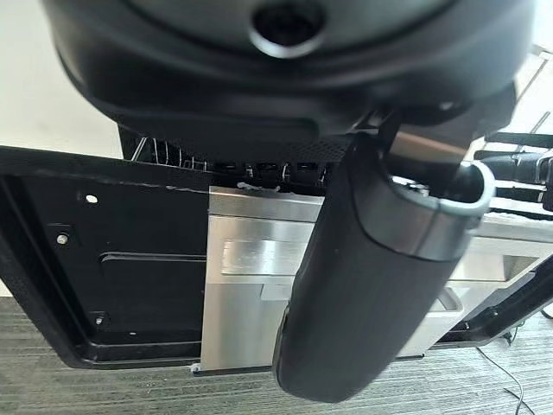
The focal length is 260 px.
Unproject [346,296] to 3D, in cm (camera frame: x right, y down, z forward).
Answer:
(1.6, 2.2, 7.0)

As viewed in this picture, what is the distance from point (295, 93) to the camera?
0.050m

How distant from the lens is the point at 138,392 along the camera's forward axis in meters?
0.561

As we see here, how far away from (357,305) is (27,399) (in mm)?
782

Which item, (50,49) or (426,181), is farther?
(50,49)

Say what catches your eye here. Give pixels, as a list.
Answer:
- dishwasher door (104, 277)

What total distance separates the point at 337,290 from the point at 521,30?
0.063 m

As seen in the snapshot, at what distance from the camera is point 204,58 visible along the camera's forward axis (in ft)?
0.145

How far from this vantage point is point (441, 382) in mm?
747

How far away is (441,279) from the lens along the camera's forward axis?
0.215 ft

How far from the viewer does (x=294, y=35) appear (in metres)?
0.043

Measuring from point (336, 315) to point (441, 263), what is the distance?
3.0 centimetres

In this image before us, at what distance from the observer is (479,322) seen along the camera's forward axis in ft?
1.287

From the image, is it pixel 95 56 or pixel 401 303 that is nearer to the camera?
pixel 95 56

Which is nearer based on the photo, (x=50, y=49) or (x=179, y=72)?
(x=179, y=72)

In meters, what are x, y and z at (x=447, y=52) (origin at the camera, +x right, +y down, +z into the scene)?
(0.026, -0.027, 0.043)

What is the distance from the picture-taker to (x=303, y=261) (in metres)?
0.082
